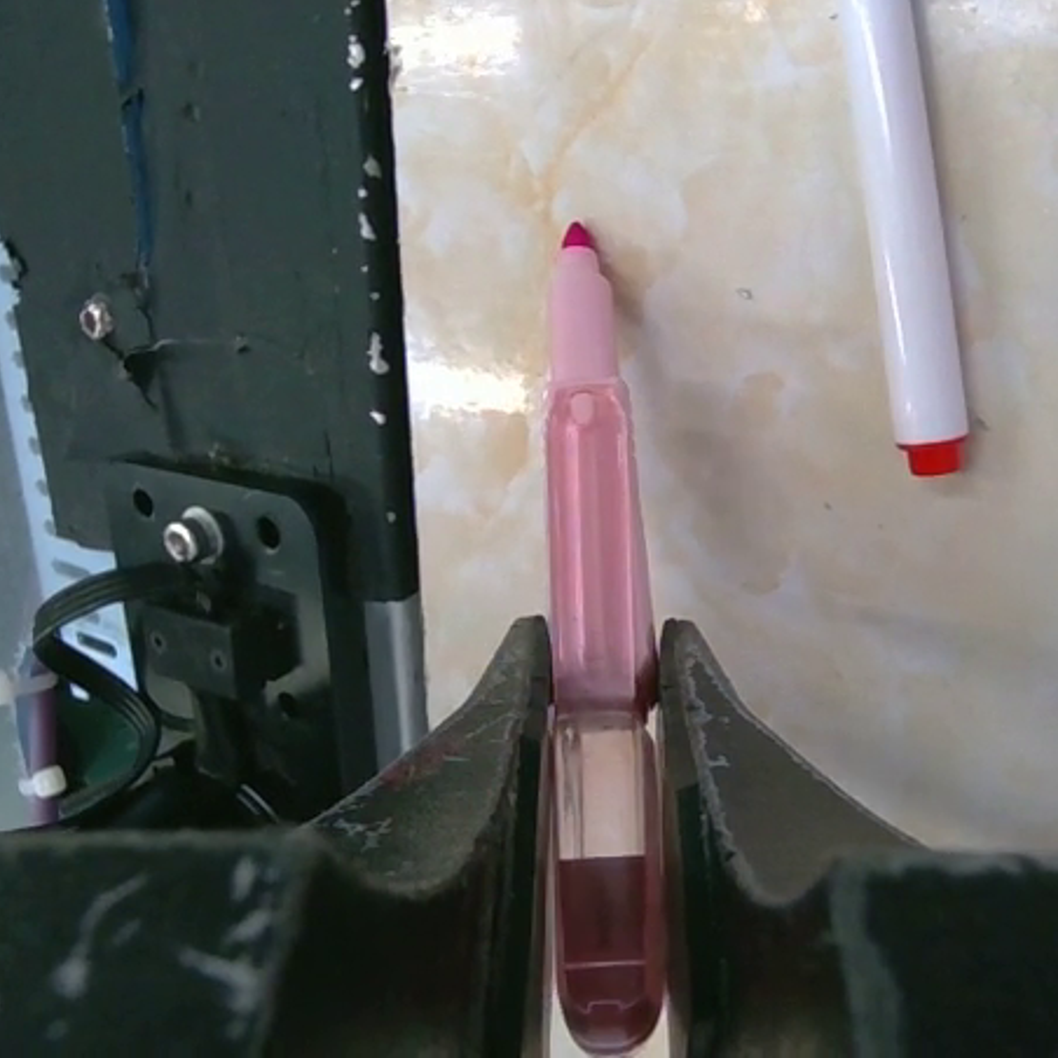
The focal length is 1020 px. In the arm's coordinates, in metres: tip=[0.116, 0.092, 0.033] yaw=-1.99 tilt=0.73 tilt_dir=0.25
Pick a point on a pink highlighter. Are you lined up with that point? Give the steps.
Pink highlighter: at (602, 619)
Spot straight below the gripper: (697, 579)
Offset right in the image: about 0.007 m, after correcting for the viewing angle (in raw pixels, the point is left of the landing spot)
Offset up in the image: about 0.012 m, after correcting for the viewing angle (in raw pixels, the point is below the landing spot)
Image right, in the arm's axes = (cos(yaw), sin(yaw)) = (cos(-1.99), sin(-1.99)) = (-0.407, -0.913)
Image up, in the arm's axes = (-sin(yaw), cos(yaw)) = (0.913, -0.407)
Move = offset right * image right + offset up * image up = 0.007 * (-0.407, -0.913) + 0.012 * (0.913, -0.407) = (0.008, -0.011) m
Goal = tip + move = (0.116, 0.092) + (0.008, -0.011) = (0.124, 0.081) m
Length of the move = sqrt(0.008^2 + (-0.011)^2) = 0.014 m
Lined up (within 0.02 m)? 0.014 < 0.02, so yes
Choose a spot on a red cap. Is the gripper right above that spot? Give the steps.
Red cap: at (942, 455)
Spot straight below the gripper: (697, 579)
Offset right in the image: about 0.039 m
Offset up in the image: about 0.030 m
Image right, in the arm's axes = (cos(yaw), sin(yaw)) = (cos(-1.99), sin(-1.99)) = (-0.407, -0.913)
Image up, in the arm's axes = (-sin(yaw), cos(yaw)) = (0.913, -0.407)
Move = offset right * image right + offset up * image up = 0.039 * (-0.407, -0.913) + 0.030 * (0.913, -0.407) = (0.012, -0.048) m
Goal = tip + move = (0.116, 0.092) + (0.012, -0.048) = (0.128, 0.044) m
Length of the move = sqrt(0.012^2 + (-0.048)^2) = 0.049 m
Lined up (within 0.02 m)? 0.049 >= 0.02, so no
